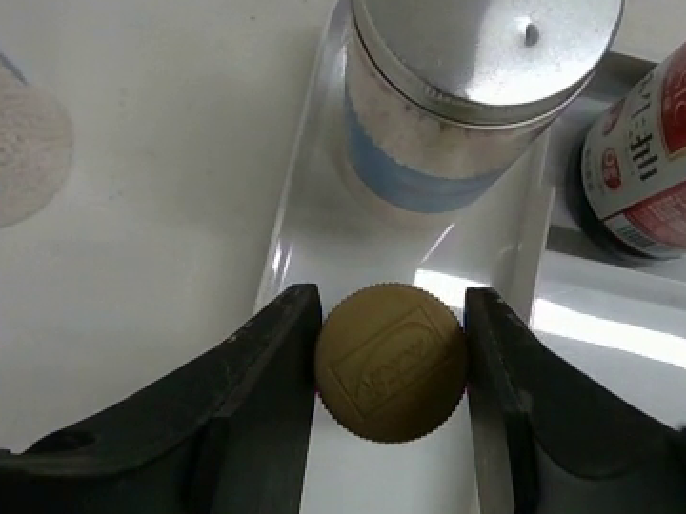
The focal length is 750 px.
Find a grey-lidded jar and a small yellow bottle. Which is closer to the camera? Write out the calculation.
Grey-lidded jar: pixel (477, 2), depth ~ 15.5 cm
Small yellow bottle: pixel (387, 358), depth ~ 12.9 cm
Depths: 12.9 < 15.5
Answer: small yellow bottle
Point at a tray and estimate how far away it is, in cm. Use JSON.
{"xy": [296, 183], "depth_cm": 29.3}
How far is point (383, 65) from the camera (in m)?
0.16
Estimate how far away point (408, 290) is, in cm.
13.3
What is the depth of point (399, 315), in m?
0.13
